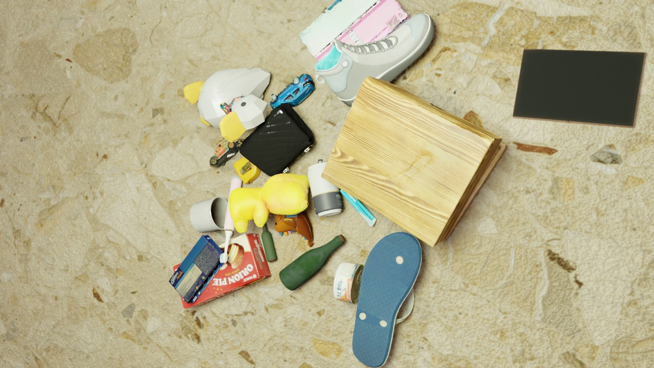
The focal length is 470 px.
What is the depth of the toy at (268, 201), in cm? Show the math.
Edges: (229, 213), (309, 186)
Actual size parallel to the image plane ~ 19.2 cm
Size in the image = sqrt((309 - 229)**2 + (213 - 186)**2) = 84 px
Distance = focal length * actual size / size in the image = 470 * 19.2 / 84 = 107.4 cm
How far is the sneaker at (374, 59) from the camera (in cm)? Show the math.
Edges: (319, 81), (428, 15)
Actual size parallel to the image plane ~ 27.0 cm
Size in the image = sqrt((428 - 319)**2 + (81 - 15)**2) = 127 px
Distance = focal length * actual size / size in the image = 470 * 27.0 / 127 = 99.9 cm
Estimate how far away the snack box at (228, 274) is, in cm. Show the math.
Edges: (181, 298), (268, 263)
Actual size parallel to the image plane ~ 23.0 cm
Size in the image = sqrt((268 - 181)**2 + (298 - 263)**2) = 94 px
Distance = focal length * actual size / size in the image = 470 * 23.0 / 94 = 115.0 cm
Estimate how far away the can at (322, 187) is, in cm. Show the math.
Edges: (318, 160), (331, 215)
Actual size parallel to the image plane ~ 12.9 cm
Size in the image = sqrt((331 - 318)**2 + (215 - 160)**2) = 57 px
Distance = focal length * actual size / size in the image = 470 * 12.9 / 57 = 106.4 cm
